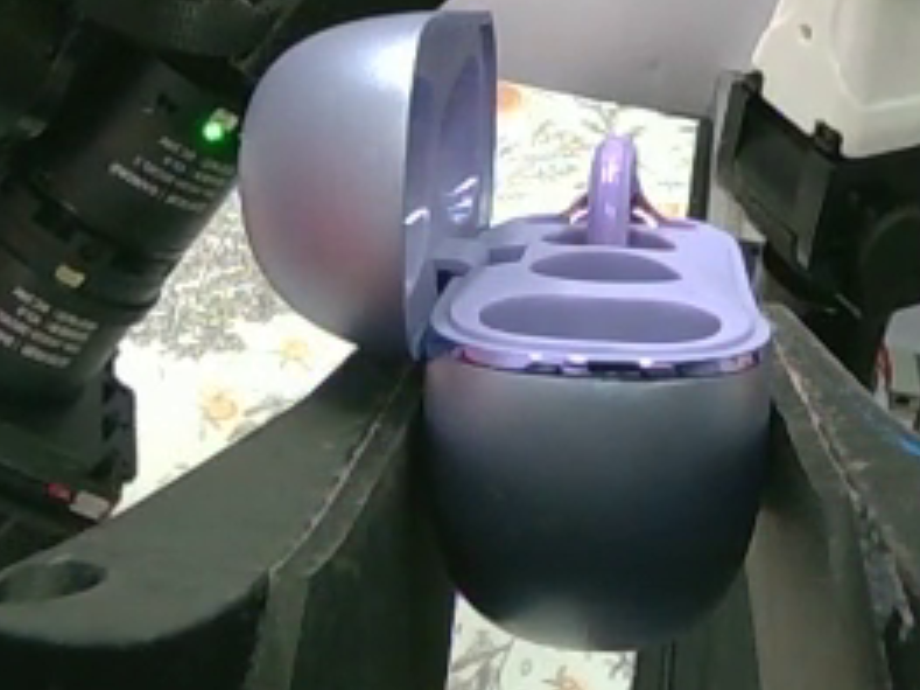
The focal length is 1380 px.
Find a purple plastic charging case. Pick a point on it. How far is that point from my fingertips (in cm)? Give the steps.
Where the fingertips would meet: at (603, 326), depth ~ 14.9 cm
Purple plastic charging case: at (592, 337), depth ~ 10.9 cm
Ahead = object depth - fingertip depth = 10.9 - 14.9 = -4.0 cm
Right of the fingertips ~ 0.0 cm
Down from the fingertips ~ -0.4 cm
Straight-line distance = sqrt(ahead**2 + right**2 + down**2) = sqrt((-4.0)**2 + 0.0**2 + (-0.4)**2) = 4.0 cm
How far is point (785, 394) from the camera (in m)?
0.113
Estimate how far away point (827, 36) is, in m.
0.496
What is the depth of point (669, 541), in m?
0.101
